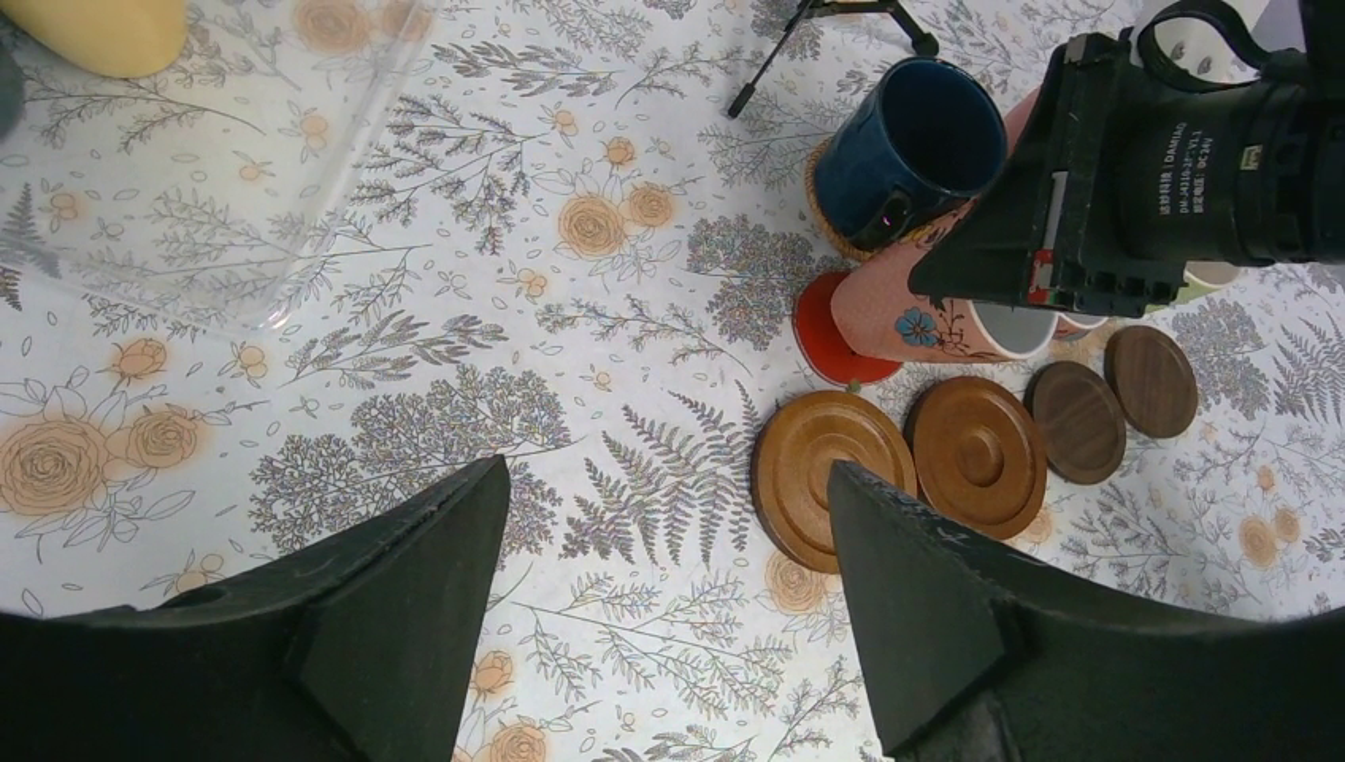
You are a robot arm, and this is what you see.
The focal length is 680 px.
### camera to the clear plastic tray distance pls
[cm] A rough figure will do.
34

